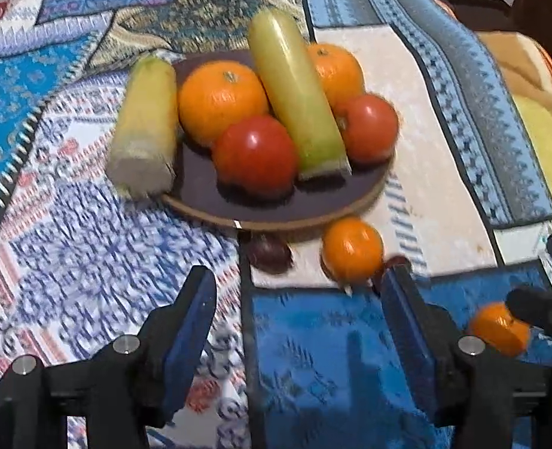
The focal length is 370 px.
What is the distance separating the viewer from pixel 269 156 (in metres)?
0.191

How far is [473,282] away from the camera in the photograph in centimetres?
20.9

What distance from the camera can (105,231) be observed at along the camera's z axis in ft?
0.667

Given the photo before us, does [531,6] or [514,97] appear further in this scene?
[531,6]

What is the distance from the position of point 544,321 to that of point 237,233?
164 mm

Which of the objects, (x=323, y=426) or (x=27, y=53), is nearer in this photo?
(x=323, y=426)

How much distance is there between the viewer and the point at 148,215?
0.686 feet

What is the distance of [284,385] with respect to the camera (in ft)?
0.531

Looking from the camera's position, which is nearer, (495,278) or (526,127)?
(495,278)

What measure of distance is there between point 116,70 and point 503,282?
1.129ft

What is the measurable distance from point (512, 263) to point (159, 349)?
0.236 meters

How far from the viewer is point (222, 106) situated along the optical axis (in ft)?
0.706

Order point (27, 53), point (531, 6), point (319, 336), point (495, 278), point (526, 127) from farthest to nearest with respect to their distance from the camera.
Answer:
point (531, 6), point (27, 53), point (526, 127), point (495, 278), point (319, 336)

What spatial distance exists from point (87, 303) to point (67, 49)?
1.057ft

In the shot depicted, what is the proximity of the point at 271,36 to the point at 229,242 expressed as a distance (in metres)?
0.127

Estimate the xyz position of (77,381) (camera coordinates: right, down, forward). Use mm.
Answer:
(-47, 38, 72)

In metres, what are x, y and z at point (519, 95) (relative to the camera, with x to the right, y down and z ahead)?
(0.236, -0.120, 0.285)

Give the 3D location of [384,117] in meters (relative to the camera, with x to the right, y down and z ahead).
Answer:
(0.069, -0.067, 0.219)

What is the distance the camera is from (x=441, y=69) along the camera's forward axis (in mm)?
297

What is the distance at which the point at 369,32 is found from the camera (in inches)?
13.92

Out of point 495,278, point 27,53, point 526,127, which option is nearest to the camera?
point 495,278

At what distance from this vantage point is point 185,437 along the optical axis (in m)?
0.139

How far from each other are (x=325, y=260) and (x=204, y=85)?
0.129 metres
